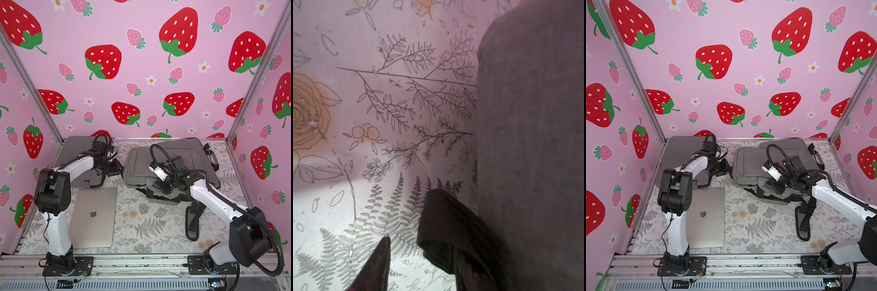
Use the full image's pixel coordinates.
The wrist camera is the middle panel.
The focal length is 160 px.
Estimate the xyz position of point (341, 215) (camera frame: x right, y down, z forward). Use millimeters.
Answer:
(-69, 46, 108)

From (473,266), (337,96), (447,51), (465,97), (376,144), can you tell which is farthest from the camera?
(465,97)

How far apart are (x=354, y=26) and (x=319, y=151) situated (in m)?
0.074

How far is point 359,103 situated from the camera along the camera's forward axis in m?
0.104

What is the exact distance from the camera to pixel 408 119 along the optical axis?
0.128m

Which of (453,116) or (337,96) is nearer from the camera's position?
(337,96)

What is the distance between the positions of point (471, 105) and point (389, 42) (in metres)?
0.094

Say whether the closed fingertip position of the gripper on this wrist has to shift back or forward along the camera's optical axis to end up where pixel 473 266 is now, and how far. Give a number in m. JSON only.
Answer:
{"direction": "back", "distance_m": 0.019}

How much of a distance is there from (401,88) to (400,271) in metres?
0.156

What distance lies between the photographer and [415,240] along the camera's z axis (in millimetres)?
156

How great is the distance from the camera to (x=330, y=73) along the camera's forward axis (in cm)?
9.1

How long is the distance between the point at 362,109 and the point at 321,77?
27 millimetres

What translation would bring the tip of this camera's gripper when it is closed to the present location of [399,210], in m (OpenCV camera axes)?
(-0.027, 0.001, 0.044)

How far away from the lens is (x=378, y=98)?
0.365 ft

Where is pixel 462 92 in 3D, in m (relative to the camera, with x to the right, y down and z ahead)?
(0.022, -0.048, 0.160)

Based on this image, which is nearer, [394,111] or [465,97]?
[394,111]

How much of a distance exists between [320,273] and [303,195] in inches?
2.25

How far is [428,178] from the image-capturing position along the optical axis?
0.499ft

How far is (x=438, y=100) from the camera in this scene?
143 mm

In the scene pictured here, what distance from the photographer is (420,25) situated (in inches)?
4.79

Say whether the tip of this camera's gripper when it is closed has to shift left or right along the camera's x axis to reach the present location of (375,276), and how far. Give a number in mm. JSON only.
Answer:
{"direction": "left", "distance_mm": 21}

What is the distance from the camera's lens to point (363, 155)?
11.1 centimetres

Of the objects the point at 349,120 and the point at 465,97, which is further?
the point at 465,97

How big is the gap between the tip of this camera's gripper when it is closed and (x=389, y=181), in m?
0.053

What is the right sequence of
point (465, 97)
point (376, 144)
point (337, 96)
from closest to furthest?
point (337, 96) < point (376, 144) < point (465, 97)

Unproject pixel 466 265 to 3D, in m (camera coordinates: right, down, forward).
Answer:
(0.013, 0.053, 0.078)

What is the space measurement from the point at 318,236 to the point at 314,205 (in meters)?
0.021
